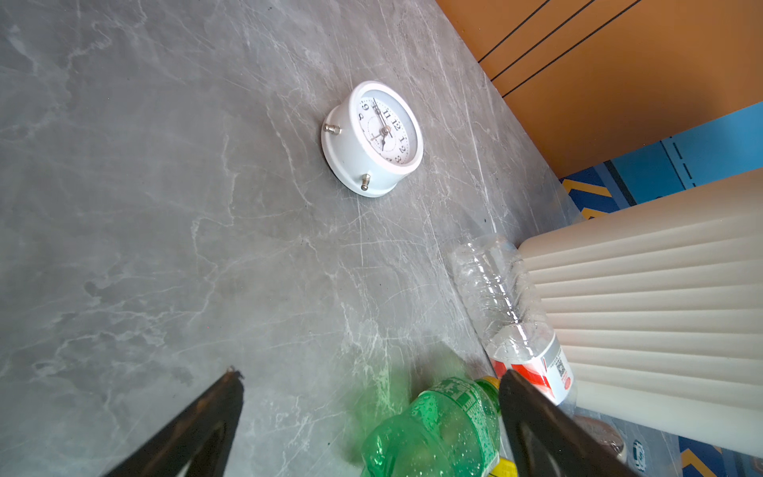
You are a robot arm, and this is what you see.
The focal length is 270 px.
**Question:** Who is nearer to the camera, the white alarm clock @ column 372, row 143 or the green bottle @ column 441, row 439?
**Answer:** green bottle

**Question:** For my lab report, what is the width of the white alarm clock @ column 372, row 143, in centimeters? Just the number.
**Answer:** 9.2

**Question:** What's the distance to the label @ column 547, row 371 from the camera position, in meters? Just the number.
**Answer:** 0.253

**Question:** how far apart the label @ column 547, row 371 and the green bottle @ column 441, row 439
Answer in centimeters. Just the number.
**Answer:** 14.3

